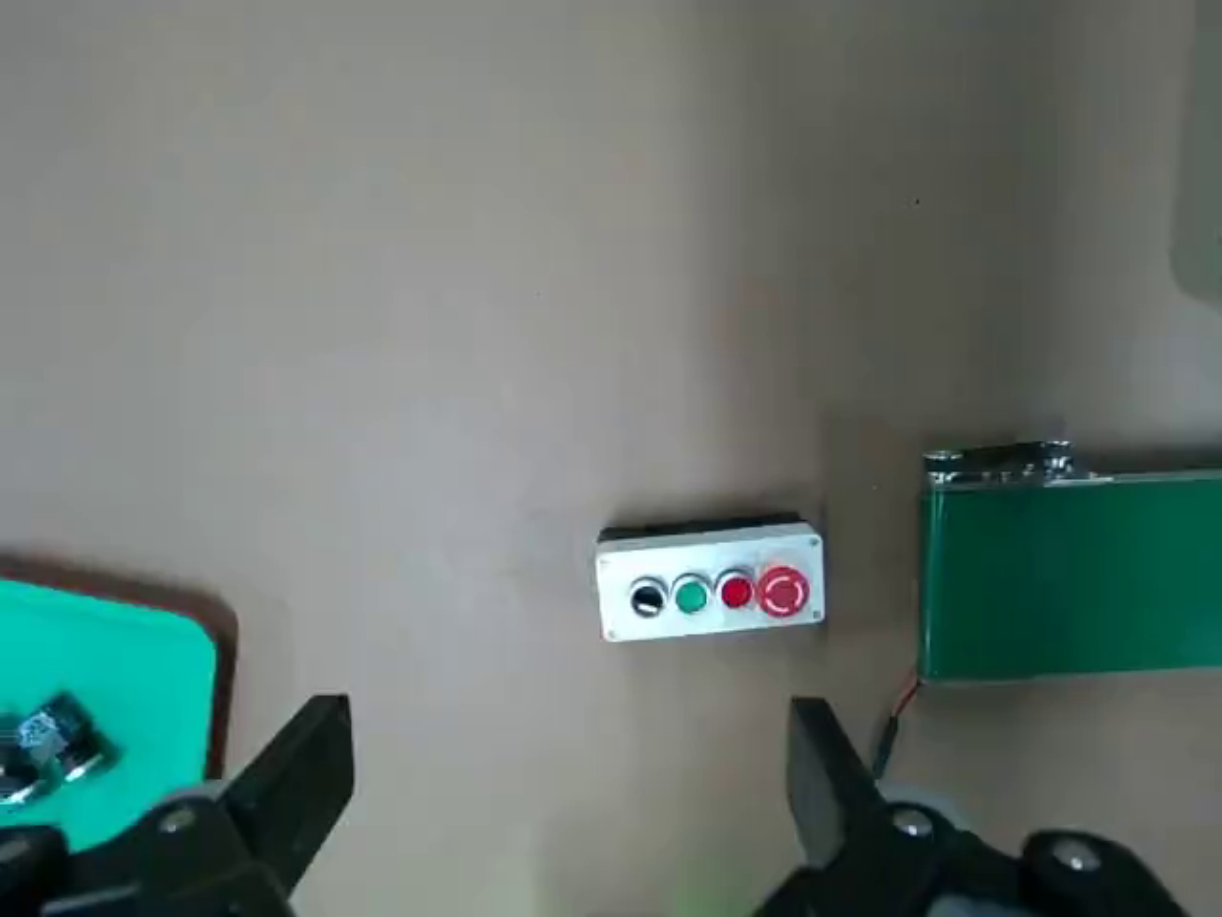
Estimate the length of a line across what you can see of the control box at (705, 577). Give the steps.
Physical size ~ 16.7 cm
Edge pixels: (599, 587), (821, 568)
Size in the image = sqrt((821 - 599)**2 + (587 - 568)**2) = 223 px
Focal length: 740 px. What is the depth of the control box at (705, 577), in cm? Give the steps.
Depth = focal length * physical size / size in the image = 740 * 16.7 / 223 = 55.4 cm
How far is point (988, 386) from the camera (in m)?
0.594
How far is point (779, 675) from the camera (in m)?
0.644
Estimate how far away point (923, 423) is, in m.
0.600
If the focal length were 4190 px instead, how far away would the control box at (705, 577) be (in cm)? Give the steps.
Depth = focal length * physical size / size in the image = 4190 * 16.7 / 223 = 313.8 cm
